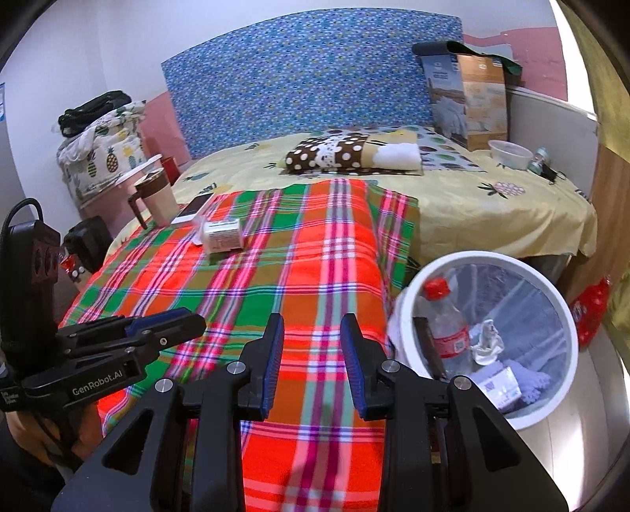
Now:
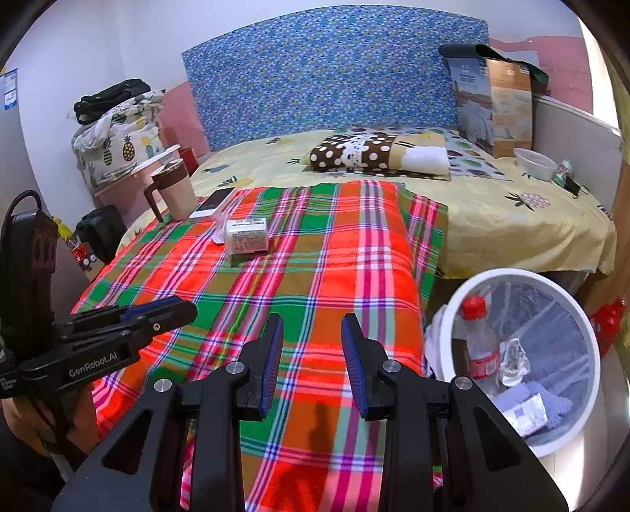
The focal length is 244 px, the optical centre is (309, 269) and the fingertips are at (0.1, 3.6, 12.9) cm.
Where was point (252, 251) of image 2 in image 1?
[228, 249]
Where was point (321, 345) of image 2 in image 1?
[289, 327]
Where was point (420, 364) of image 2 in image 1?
[384, 343]
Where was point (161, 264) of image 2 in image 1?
[146, 267]
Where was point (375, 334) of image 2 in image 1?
[338, 316]
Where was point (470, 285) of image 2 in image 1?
[432, 267]
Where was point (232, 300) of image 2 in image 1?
[211, 293]
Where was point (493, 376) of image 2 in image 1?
[464, 354]
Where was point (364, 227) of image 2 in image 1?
[331, 222]
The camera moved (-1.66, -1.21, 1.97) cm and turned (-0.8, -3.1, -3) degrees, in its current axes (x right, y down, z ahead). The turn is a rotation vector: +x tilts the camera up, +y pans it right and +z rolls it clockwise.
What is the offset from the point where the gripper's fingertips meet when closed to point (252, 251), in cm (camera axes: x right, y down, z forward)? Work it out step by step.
In image 1: (228, 249)
Lens distortion: small
Corrected for the turn = (228, 249) rotated by (0.8, 3.1, 3) degrees = (244, 242)
Parallax in y = 242 - 251 = -9 px, too small to triangulate
Estimated depth ~ 25.1 cm
Right of the camera = (x - centre x) * depth / focal length = (252 - 309) * 25.1 / 244 = -5.9 cm
Down from the camera = (y - centre y) * depth / focal length = (251 - 269) * 25.1 / 244 = -1.9 cm
From the fingertips = (right, down, depth) - fingertips = (-5.9, -1.9, 25.1) - (0.1, 3.6, 12.9) = (-6.0, -5.5, 12.2) cm
Would closing now pinch that exact spot? no
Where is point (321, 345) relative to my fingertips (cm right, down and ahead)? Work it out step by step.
In image 1: (289, 327)
Lens distortion: small
Corrected for the turn = (289, 327) rotated by (0.8, 3.1, 3) degrees = (299, 322)
Parallax in y = 322 - 345 = -23 px
Pixels from centre = 322 - 269 = 53 px
Depth = (focal length * move down - pixels from centre * move ahead) / parallax = (244 * (-1.21) - 53 * 1.97) / (-23) = (-295.24 - 104.41) / (-23) = -399.65 / (-23) = 17.4 cm
Right of the camera ~ 0.9 cm
Down from the camera ~ 5.6 cm
From the fingertips = (right, down, depth) - fingertips = (0.9, 5.6, 17.4) - (0.1, 3.6, 12.9) = (0.8, 2.0, 4.5) cm
Would closing now pinch that exact spot? no
